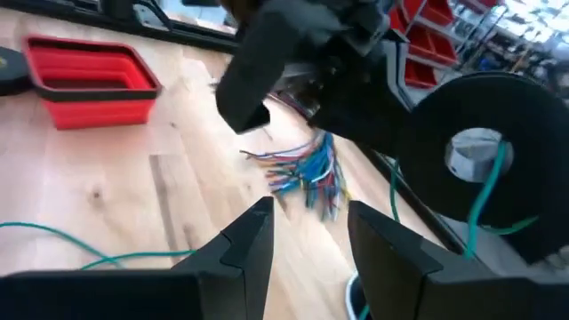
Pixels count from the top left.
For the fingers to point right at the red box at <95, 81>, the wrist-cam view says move up.
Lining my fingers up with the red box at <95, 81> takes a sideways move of 0.258m to the left.
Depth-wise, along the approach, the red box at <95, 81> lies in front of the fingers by 0.286m.
